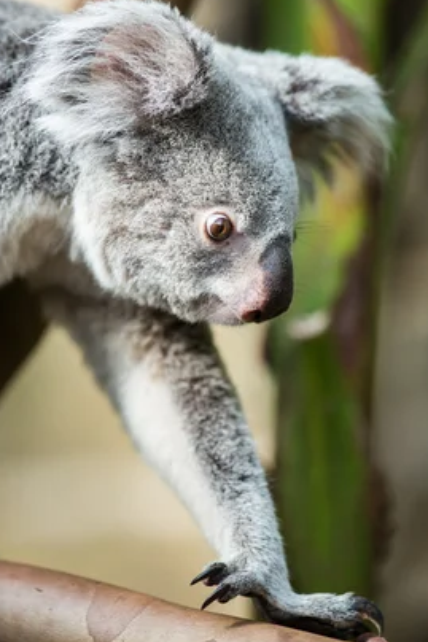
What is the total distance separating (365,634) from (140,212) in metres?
0.73

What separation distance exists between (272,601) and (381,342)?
2.89 metres

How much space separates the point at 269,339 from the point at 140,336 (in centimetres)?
39

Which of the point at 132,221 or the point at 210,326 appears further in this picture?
the point at 210,326

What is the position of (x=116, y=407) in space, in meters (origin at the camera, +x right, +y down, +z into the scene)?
(-0.18, 0.16, 2.20)

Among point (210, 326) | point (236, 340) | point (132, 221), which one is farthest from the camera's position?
point (236, 340)

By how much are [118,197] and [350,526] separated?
89 cm

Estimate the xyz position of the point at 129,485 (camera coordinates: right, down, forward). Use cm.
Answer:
(-32, 63, 449)

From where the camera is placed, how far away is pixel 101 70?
1.86 m

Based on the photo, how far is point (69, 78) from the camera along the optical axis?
6.05 ft

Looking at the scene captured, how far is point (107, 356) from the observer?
2198 millimetres

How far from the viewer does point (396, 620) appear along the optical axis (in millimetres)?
4417

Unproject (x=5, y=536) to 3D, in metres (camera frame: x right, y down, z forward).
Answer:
(-0.80, 0.82, 4.46)

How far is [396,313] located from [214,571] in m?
2.92

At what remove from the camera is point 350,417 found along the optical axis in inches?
92.3

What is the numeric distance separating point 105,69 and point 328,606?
2.94 ft

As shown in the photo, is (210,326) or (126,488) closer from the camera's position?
(210,326)

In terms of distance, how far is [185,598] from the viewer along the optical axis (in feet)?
14.5

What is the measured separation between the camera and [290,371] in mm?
2355

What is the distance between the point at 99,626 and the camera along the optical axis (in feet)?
5.02

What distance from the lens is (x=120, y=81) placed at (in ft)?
6.03

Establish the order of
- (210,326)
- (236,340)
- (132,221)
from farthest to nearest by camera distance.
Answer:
(236,340)
(210,326)
(132,221)

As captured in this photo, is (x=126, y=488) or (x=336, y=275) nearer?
(x=336, y=275)
